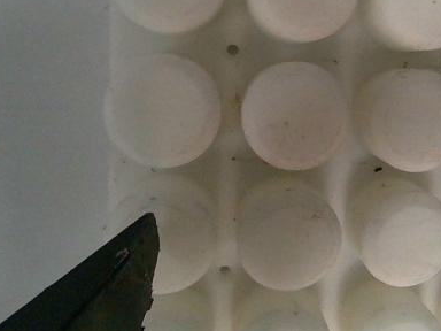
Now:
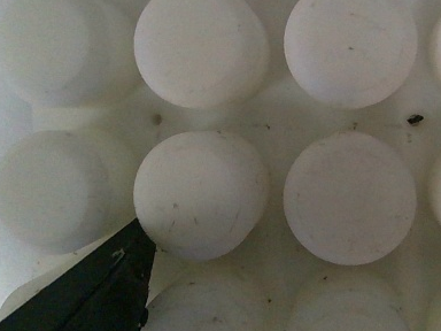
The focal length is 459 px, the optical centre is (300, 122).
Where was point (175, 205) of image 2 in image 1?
moved
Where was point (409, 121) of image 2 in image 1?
moved
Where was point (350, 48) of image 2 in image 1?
moved
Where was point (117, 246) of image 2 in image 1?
on the gripper
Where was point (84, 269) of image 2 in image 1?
on the gripper
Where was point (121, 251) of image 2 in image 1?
on the gripper
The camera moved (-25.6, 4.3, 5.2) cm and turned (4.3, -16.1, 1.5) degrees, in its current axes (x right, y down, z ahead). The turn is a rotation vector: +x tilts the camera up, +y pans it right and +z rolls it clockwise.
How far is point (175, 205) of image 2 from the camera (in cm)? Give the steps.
Same point in image 1: it moved, so can't triangulate
Depth ≈ 8.6 cm
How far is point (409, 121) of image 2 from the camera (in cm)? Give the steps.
Same point in image 1: it moved, so can't triangulate
Depth ≈ 9.9 cm
